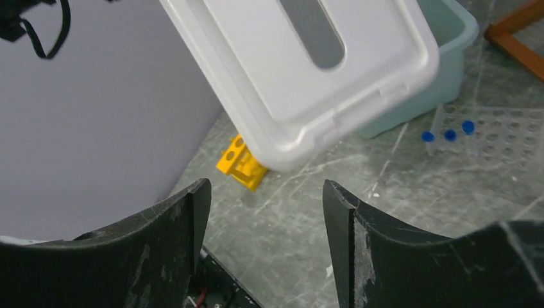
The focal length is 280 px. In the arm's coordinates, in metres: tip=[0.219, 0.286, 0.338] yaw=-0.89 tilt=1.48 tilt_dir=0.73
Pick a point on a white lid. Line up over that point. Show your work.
White lid: at (306, 76)
Where the gripper would land: (401, 280)
Offset right in the image ≈ 0.006 m (as if seen from straight overhead; perspective puts the point's pixel left of the landing spot)
Offset up in the image ≈ 0.135 m
Image right, in the arm's axes = (cos(yaw), sin(yaw)) = (cos(-0.89), sin(-0.89)) = (0.629, -0.777)
Image up, in the arm's axes = (-sin(yaw), cos(yaw)) = (0.777, 0.629)
Move = offset right × image right + offset up × image up = 0.006 × (0.629, -0.777) + 0.135 × (0.777, 0.629) = (0.109, 0.080) m
New position = tip + move = (0.219, 0.286) + (0.109, 0.080) = (0.328, 0.366) m
Length of the move = √(0.109² + 0.080²) = 0.135 m
Lined up to begin with (within 0.02 m)? 0.135 ≥ 0.02, so no
